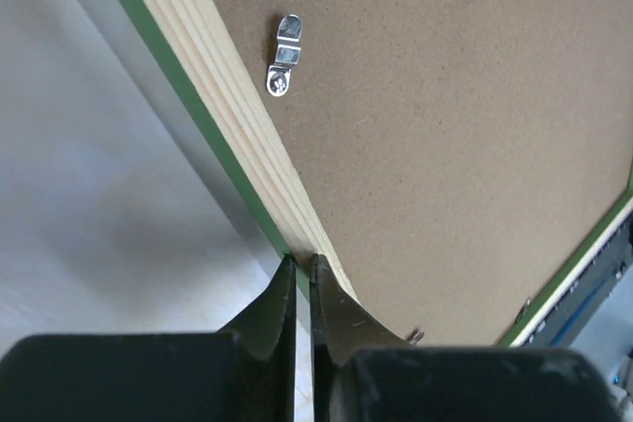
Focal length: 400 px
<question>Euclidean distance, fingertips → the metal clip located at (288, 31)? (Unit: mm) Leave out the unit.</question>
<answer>80</answer>
